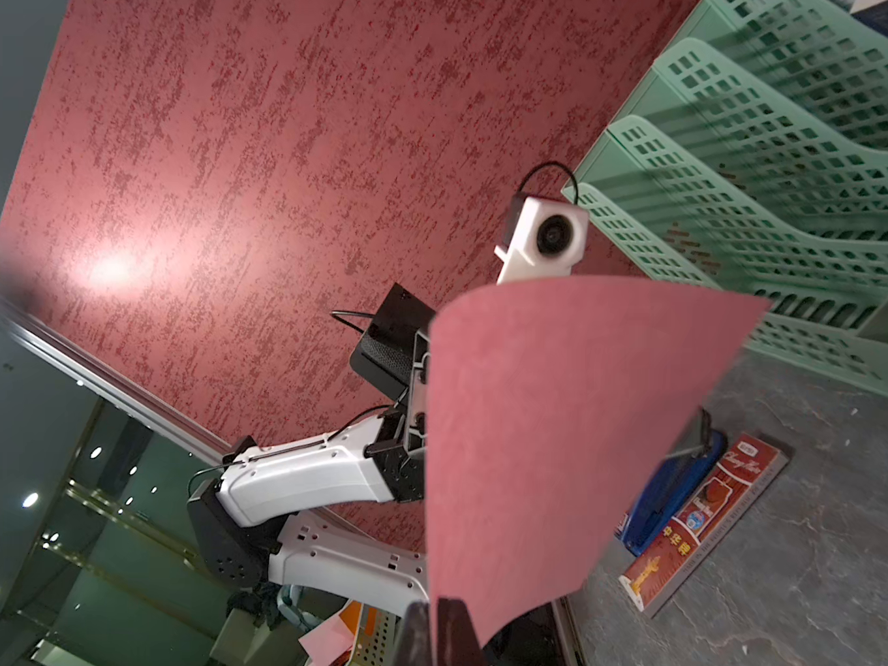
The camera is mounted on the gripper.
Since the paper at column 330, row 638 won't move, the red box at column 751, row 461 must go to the left in the image to meet it.
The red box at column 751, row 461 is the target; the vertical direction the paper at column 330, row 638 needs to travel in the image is up.
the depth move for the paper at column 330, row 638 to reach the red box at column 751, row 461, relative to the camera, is closer
